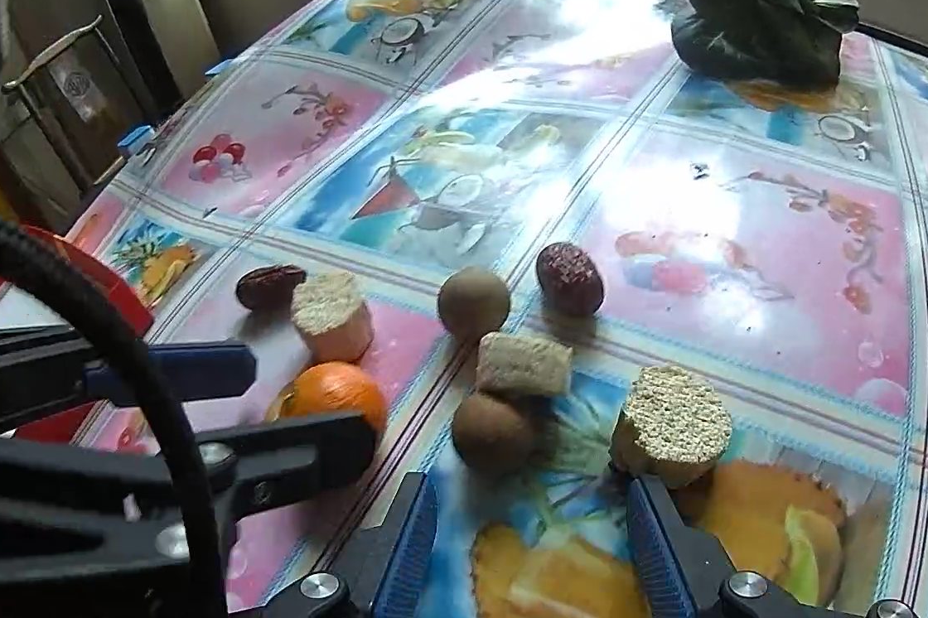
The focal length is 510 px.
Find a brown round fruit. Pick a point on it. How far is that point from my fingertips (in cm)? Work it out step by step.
Where the fingertips would meet: pixel (528, 500), depth ≈ 12.9 cm
Brown round fruit: pixel (471, 299), depth ≈ 15.2 cm
Ahead = object depth − fingertip depth = 15.2 − 12.9 = 2.3 cm
Right of the fingertips ≈ -1.7 cm
Down from the fingertips ≈ -5.5 cm
Straight-line distance = √(ahead² + right² + down²) = √(2.3² + (-1.7)² + (-5.5)²) = 6.2 cm
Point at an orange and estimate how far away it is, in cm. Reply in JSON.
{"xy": [333, 385], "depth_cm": 12.8}
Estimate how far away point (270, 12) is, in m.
1.313
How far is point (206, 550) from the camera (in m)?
0.054
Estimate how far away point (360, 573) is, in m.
0.082
